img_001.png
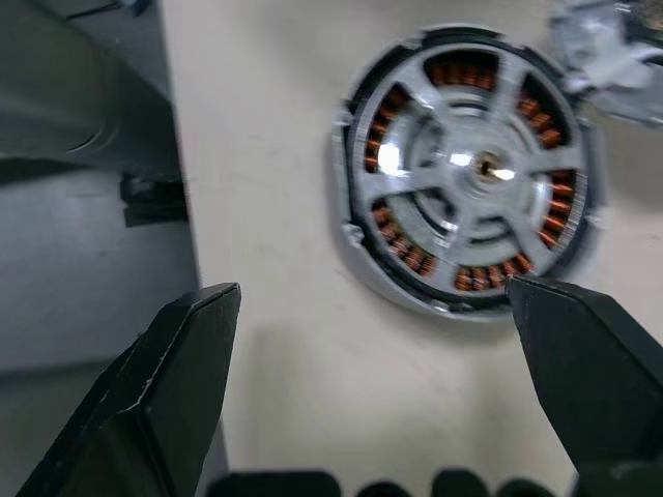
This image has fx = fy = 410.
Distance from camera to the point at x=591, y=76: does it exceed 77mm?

Yes.

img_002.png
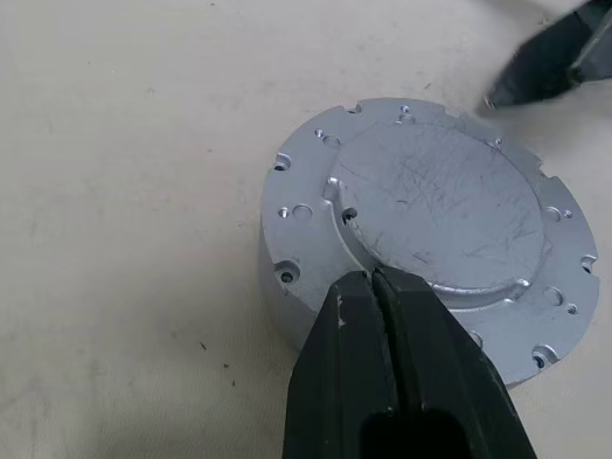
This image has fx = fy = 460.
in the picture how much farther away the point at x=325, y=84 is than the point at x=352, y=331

Looks like 127mm.

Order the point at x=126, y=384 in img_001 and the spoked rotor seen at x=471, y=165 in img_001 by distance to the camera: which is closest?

The point at x=126, y=384 in img_001 sits closer.

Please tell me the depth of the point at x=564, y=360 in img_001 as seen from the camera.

Somewhere near 80mm.

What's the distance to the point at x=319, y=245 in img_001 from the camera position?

Looks like 143mm.

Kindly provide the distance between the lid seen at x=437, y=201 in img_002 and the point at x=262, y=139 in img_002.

It's about 81mm.

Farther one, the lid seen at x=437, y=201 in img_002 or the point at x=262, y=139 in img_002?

The point at x=262, y=139 in img_002 is the more distant one.

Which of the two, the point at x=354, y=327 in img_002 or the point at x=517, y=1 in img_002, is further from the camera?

The farther one is the point at x=517, y=1 in img_002.

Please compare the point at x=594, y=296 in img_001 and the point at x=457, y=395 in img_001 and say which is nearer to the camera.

The point at x=594, y=296 in img_001, by the look of it.

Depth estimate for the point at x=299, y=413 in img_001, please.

138mm, roughly.

